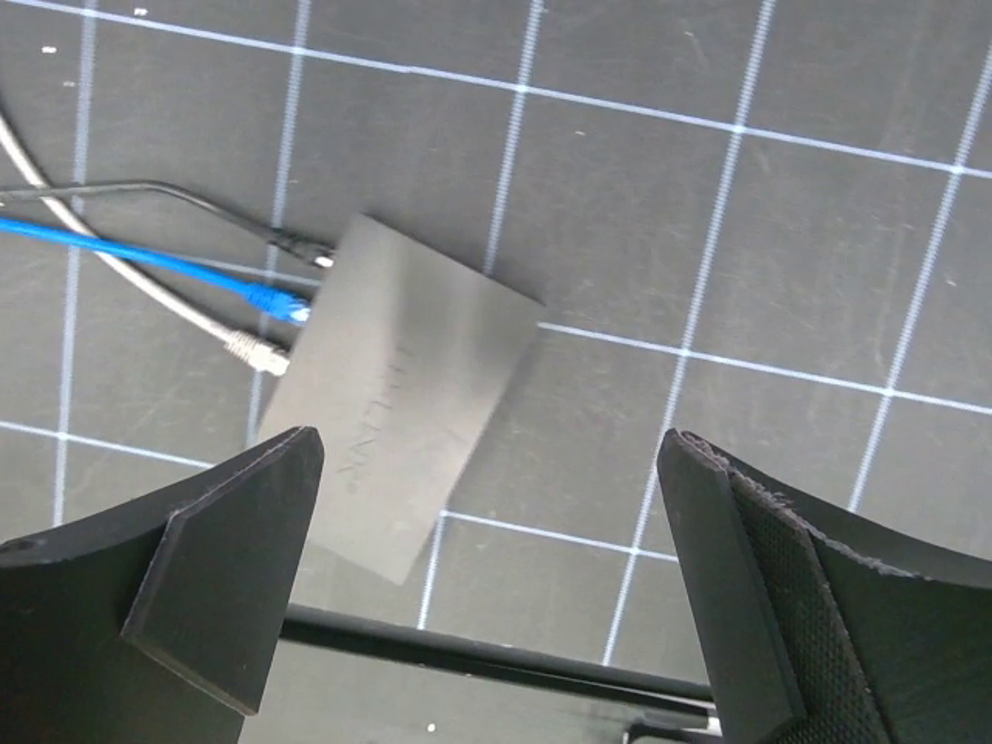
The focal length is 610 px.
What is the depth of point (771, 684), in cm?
9.1
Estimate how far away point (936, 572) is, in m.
0.064
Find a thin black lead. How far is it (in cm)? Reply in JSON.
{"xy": [303, 245], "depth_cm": 30.3}
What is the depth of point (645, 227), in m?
0.293
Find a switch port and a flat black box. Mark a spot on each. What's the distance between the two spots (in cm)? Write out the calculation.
Switch port: at (303, 318), depth ~ 29.2 cm
Flat black box: at (411, 388), depth ~ 28.7 cm
Gap in the image plane ~ 6.3 cm
Depth gap = 29.2 - 28.7 = 0.5 cm
Distance = sqrt(gap in the image plane**2 + depth gap**2) = sqrt(6.3**2 + 0.5**2) = 6.3 cm
